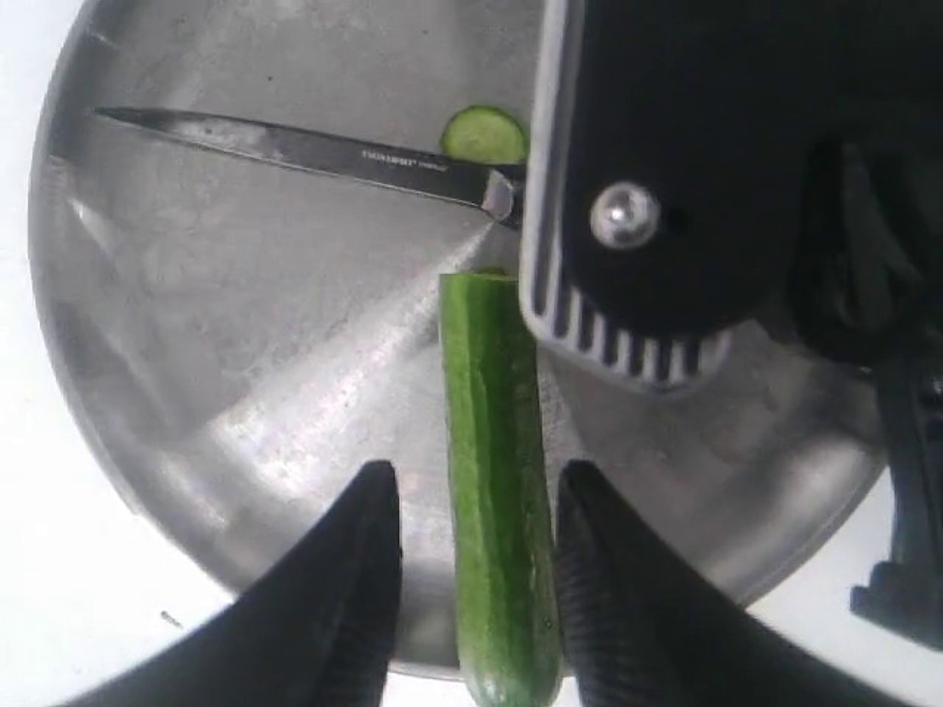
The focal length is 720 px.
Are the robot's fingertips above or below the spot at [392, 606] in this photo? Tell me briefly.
In the photo, the robot's fingertips are above the spot at [392, 606].
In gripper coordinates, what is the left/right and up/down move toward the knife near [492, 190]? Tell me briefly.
It's 0.005 metres right and 0.033 metres up.
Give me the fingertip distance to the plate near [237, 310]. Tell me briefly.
It measures 0.130 metres.
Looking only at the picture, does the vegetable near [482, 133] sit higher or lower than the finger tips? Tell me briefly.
The vegetable near [482, 133] is higher in the picture.
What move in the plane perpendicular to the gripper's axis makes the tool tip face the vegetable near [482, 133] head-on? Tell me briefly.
Shift it 0.002 metres right and 0.048 metres up.
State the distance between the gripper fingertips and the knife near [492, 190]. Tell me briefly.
My estimate: 0.118 metres.
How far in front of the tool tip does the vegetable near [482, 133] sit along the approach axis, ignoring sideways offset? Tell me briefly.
Still 0.121 metres.
